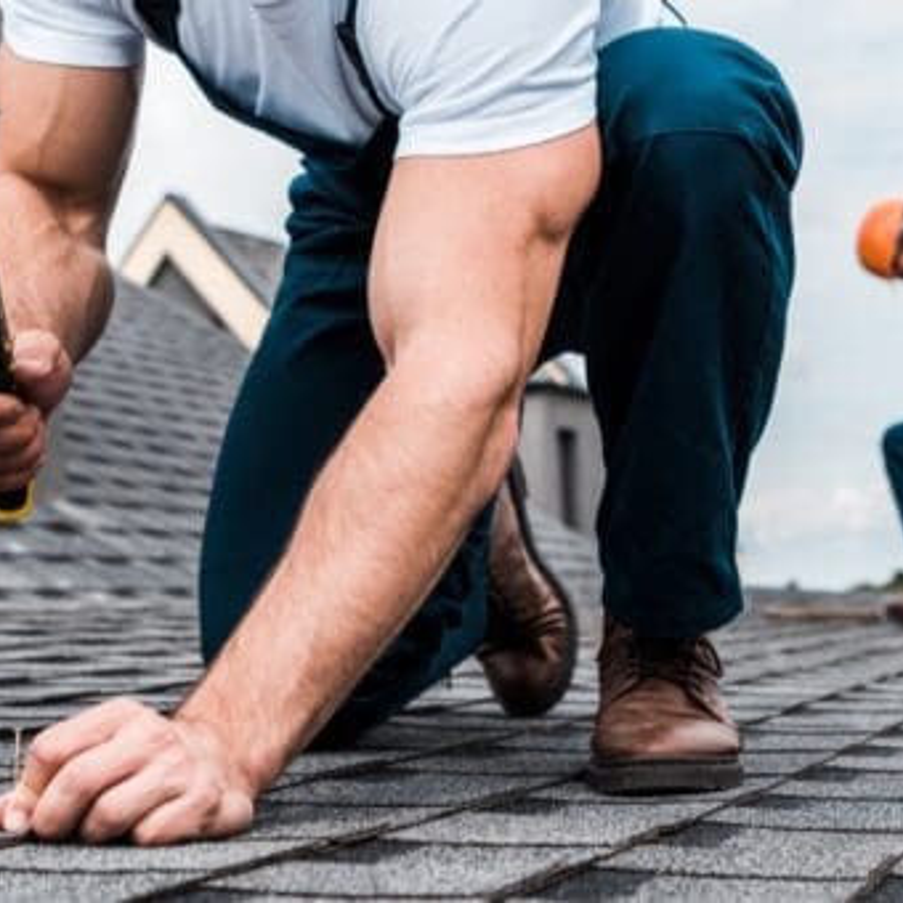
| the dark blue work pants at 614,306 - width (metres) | 0.40 |
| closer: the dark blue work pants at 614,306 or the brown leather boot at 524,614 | dark blue work pants |
